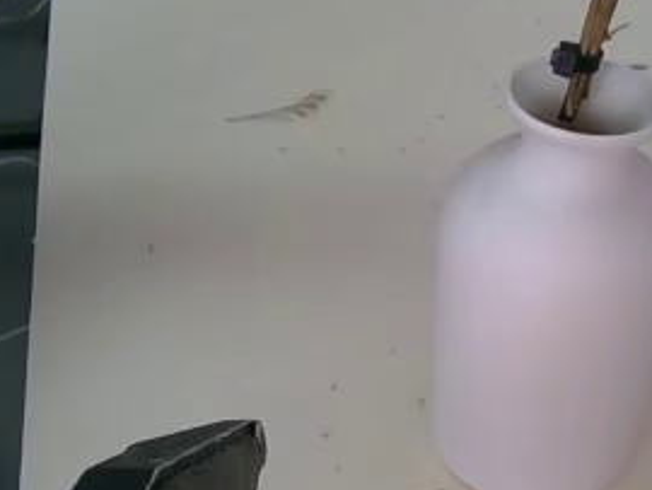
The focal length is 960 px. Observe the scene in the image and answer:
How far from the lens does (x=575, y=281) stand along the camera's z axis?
259mm

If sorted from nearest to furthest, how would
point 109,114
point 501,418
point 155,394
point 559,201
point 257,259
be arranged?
1. point 559,201
2. point 501,418
3. point 155,394
4. point 257,259
5. point 109,114

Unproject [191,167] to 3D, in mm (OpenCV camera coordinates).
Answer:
(-64, -37, 492)

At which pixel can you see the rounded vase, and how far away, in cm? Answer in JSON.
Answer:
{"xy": [559, 312], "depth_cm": 26.5}

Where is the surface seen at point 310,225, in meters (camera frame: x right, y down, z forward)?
(-0.006, -0.008, 0.451)

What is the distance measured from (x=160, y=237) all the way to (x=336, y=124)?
12.8 centimetres

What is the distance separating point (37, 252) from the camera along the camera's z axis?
0.44 metres

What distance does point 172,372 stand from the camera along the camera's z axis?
37.7 centimetres

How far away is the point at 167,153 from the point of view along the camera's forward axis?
19.77 inches

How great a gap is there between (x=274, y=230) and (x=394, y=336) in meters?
0.09

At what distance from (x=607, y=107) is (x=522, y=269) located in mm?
54

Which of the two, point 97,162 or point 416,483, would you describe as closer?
point 416,483

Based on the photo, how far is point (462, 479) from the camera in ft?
1.07

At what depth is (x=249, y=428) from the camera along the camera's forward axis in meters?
0.10

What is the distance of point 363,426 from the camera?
0.35 m

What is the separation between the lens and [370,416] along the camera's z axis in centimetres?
35.6

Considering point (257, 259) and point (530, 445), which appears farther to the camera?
point (257, 259)

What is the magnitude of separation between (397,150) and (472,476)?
0.22 m
